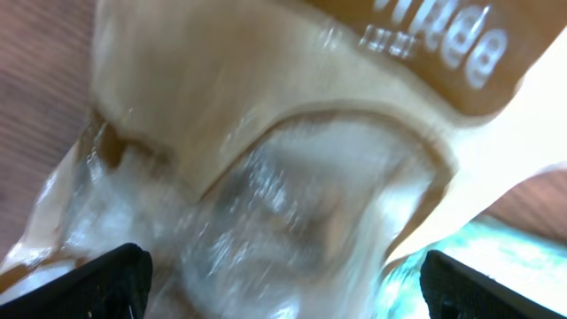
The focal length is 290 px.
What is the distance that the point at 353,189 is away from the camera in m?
0.109

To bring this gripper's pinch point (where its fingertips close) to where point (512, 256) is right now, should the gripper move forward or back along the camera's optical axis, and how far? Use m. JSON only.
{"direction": "forward", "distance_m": 0.031}

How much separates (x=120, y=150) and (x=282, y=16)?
7.1cm

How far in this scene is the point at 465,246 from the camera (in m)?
0.122

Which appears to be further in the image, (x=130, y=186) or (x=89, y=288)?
(x=130, y=186)

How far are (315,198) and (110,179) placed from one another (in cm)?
7.5

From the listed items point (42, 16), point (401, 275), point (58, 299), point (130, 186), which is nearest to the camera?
point (58, 299)

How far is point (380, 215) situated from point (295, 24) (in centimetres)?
7.8

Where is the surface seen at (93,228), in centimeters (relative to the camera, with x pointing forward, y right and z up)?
(10.8, -7.2, -2.6)

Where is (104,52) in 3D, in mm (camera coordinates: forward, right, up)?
(88, -56, 33)

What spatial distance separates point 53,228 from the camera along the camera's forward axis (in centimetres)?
10.8

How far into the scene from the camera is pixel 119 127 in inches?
3.82

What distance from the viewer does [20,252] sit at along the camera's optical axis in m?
0.104

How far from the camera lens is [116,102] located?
0.094 m

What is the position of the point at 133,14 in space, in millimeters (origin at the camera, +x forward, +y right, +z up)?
(85, -45, 43)

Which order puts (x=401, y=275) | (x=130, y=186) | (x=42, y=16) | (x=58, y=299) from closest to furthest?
(x=58, y=299) → (x=42, y=16) → (x=130, y=186) → (x=401, y=275)

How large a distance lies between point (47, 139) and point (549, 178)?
193 millimetres

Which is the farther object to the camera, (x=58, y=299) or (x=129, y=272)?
(x=129, y=272)

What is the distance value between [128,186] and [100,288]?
0.039 meters

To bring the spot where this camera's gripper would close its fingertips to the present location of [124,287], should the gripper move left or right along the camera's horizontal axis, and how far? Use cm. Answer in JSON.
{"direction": "left", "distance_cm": 4.7}

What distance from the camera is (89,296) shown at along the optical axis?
7.1 cm

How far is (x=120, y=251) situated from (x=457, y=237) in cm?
12.8

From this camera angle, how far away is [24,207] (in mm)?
105

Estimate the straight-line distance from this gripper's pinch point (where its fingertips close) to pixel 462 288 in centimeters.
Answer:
5.2

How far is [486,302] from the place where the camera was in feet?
0.219

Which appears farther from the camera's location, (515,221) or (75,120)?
(515,221)

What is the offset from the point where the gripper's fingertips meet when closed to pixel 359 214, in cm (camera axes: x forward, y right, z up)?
(1.8, 3.0, 1.2)
